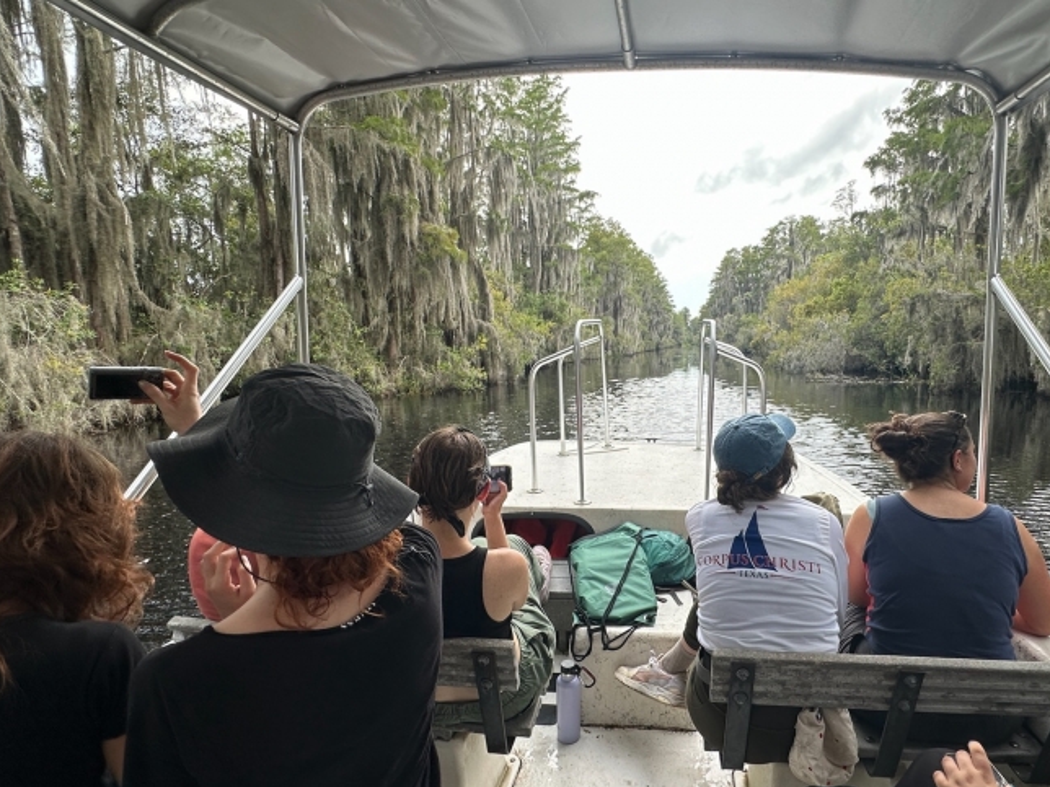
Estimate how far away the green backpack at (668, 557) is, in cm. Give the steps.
Edges: (668, 530), (668, 587)
Real size: about 27.2 cm
Size in pixels = 587 - 530 = 57 px
Focal length: about 670 px
Distance from the camera = focal length * real size / size in pixels = 670 * 27.2 / 57 = 319.7 cm
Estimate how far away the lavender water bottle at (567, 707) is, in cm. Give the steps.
Edges: (568, 659), (568, 745)
Real size: about 32.9 cm
Size in pixels = 745 - 659 = 86 px
Distance from the camera = focal length * real size / size in pixels = 670 * 32.9 / 86 = 256.3 cm
